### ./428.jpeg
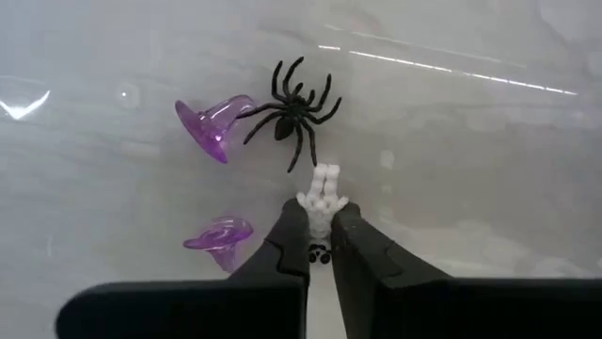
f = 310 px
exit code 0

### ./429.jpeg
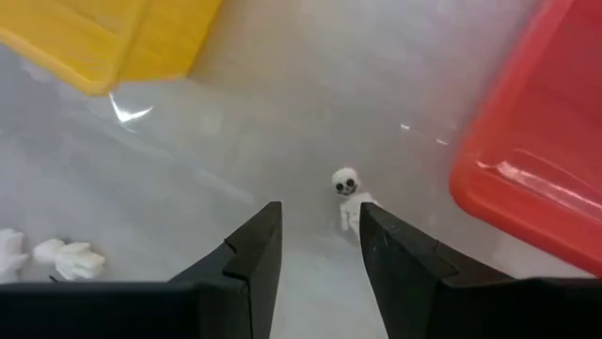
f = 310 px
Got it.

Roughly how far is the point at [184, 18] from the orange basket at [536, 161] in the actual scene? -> 15.0 cm
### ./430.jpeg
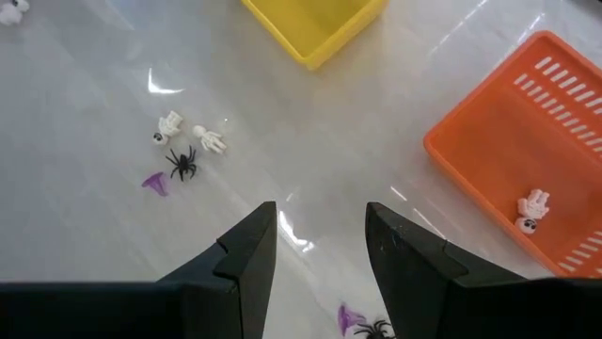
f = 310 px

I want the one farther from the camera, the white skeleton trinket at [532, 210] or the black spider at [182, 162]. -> the black spider
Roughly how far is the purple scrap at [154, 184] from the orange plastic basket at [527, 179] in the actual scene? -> 32.8 cm
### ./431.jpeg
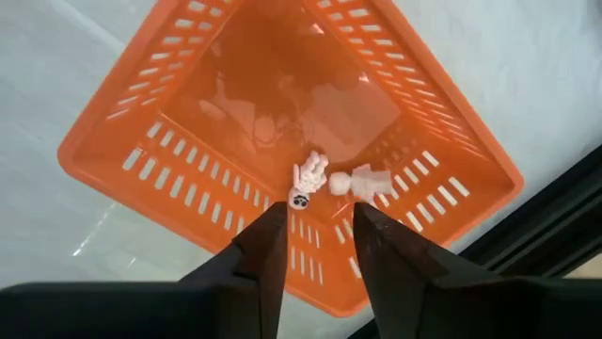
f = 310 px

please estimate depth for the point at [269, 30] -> 14.4 cm
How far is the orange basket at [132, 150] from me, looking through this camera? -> 12.9 cm
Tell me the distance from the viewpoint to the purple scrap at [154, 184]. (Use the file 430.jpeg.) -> 29.9 cm
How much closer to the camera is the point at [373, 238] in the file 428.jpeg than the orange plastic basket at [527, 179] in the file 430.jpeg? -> 16.9 cm
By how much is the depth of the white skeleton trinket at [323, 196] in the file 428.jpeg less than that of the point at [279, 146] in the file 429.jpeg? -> 3.9 cm
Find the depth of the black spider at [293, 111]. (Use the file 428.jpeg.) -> 10.4 cm
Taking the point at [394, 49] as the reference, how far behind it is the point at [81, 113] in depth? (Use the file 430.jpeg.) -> 4.5 cm
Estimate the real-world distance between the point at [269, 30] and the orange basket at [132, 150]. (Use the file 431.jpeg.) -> 8.1 cm
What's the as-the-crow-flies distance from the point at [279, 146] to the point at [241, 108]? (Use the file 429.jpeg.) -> 2.6 cm
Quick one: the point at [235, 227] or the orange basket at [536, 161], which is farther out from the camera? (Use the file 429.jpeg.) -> the point at [235, 227]
